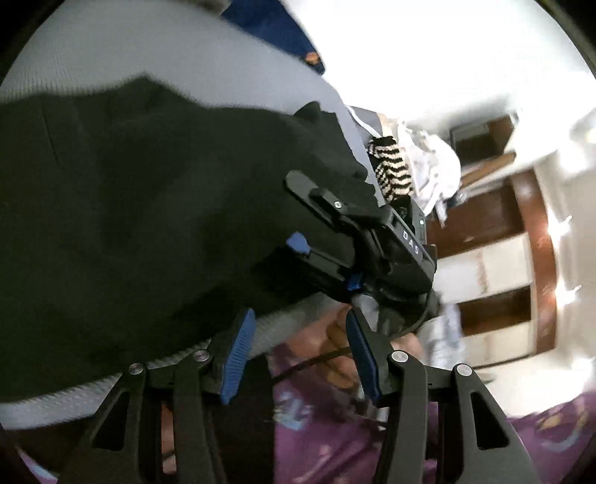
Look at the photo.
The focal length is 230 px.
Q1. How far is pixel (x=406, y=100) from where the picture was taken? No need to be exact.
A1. About 79 centimeters.

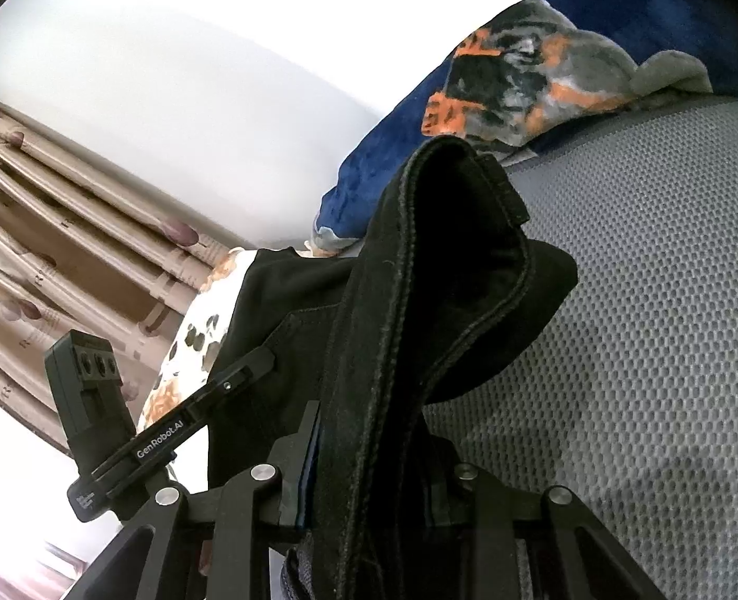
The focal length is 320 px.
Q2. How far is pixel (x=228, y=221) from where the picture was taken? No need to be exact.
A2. About 94 centimeters.

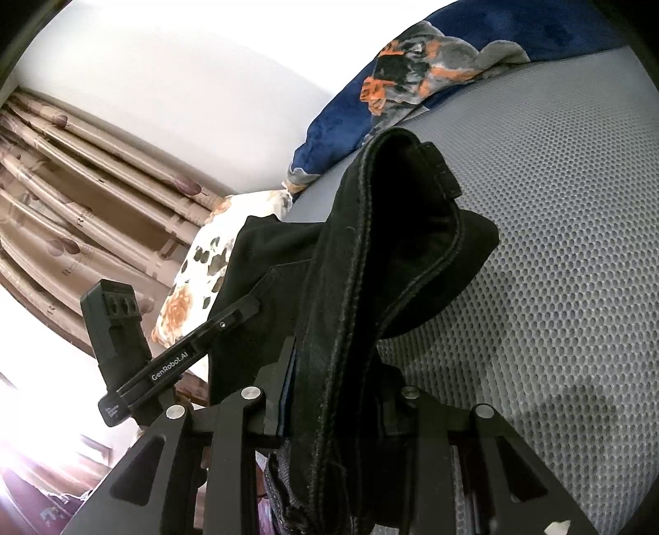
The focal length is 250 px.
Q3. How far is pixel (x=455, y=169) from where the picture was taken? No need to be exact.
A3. About 23 centimeters.

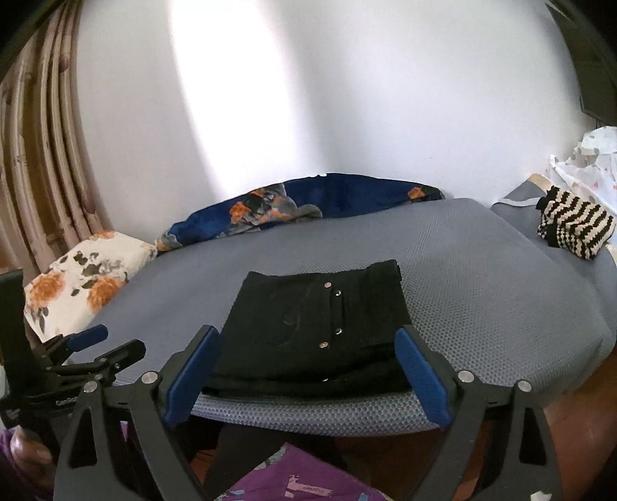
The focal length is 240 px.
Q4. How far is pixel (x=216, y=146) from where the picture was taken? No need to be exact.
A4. About 70 centimeters.

